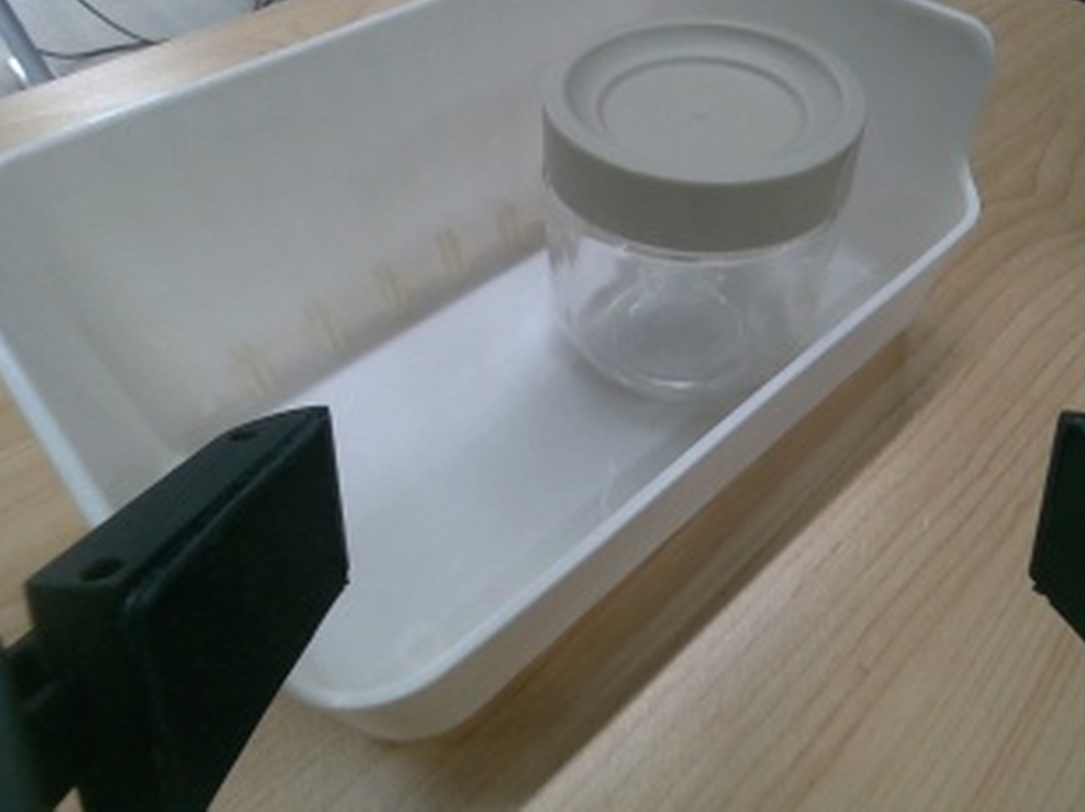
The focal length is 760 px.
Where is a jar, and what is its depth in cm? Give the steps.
Pixel: (701, 110)
Opposite edges: (703, 22), (703, 393)
Apparent size = 393 - 22 = 371 px
Actual size ≈ 10.1 cm
Depth = focal length * actual size / apparent size = 760 * 10.1 / 371 = 20.7 cm
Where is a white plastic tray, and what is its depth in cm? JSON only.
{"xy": [243, 253], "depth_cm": 21.2}
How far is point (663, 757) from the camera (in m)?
0.174
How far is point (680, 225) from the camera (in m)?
0.167
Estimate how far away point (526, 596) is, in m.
0.143
